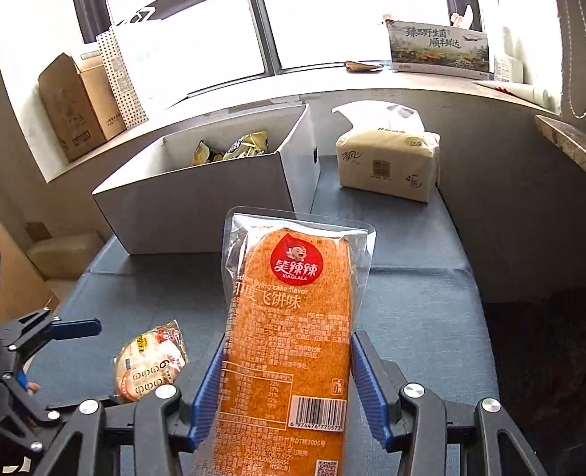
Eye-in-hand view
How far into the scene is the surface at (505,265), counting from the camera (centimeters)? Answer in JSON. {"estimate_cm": 56.8}
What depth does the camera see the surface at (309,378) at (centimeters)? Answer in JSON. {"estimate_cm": 9.8}
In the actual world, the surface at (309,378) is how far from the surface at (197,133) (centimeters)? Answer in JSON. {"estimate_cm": 46.1}
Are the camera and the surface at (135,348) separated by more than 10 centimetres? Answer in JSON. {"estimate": true}
